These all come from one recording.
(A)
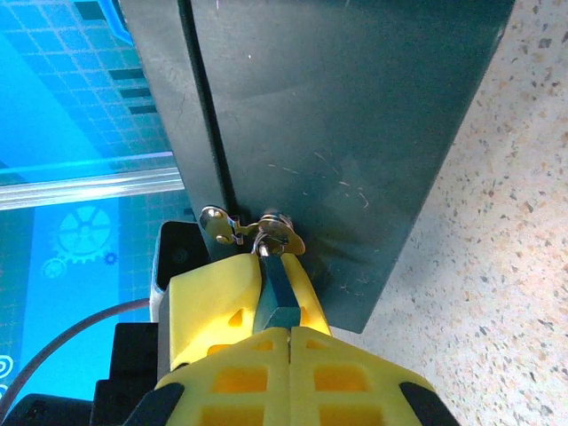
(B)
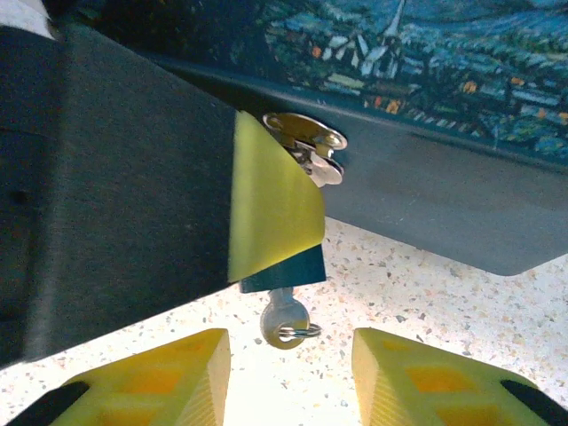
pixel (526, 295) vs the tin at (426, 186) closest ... the tin at (426, 186)
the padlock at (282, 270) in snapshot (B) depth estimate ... 9.5 centimeters
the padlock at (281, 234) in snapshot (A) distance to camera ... 11.6 centimeters
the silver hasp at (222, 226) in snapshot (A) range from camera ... 11.7 centimeters
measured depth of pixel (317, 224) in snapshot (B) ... 9.7 centimeters
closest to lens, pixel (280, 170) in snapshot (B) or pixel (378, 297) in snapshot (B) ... pixel (280, 170) in snapshot (B)
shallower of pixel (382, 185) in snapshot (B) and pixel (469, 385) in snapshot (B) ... pixel (469, 385) in snapshot (B)
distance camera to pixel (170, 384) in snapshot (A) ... 6.4 centimeters
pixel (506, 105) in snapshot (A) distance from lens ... 13.4 centimeters
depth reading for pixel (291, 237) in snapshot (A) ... 11.7 centimeters
